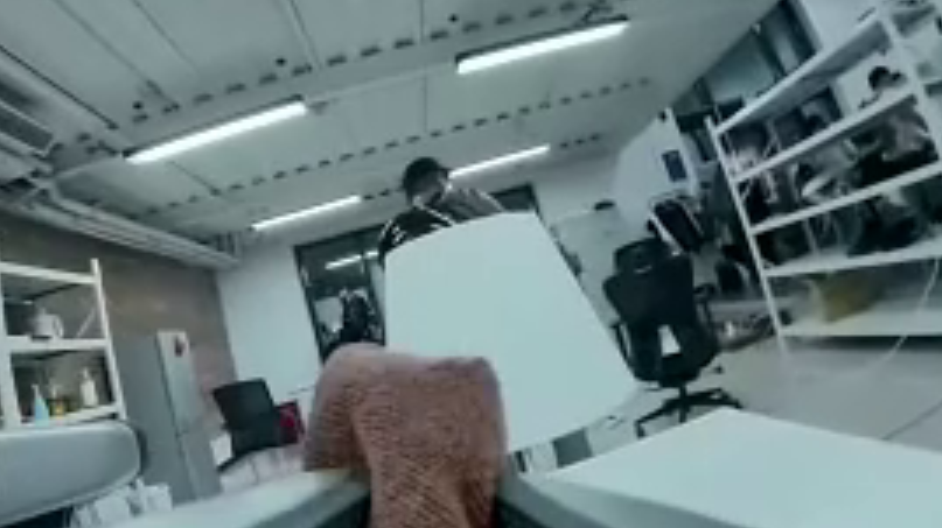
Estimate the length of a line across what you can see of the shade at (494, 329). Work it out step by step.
Actual size ≈ 17.6 cm
Opposite edges: (436, 233), (557, 434)
Size in pixels = √((557 − 436)² + (434 − 233)²) = 235 px
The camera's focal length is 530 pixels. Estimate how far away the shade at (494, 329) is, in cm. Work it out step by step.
Depth = focal length × actual size ÷ size in pixels = 530 × 17.6 ÷ 235 = 39.7 cm
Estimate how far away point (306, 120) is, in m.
4.21
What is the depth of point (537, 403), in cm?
35.4
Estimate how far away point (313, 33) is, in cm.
312.6
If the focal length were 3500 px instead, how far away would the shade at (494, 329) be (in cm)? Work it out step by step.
Depth = focal length × actual size ÷ size in pixels = 3500 × 17.6 ÷ 235 = 262.1 cm
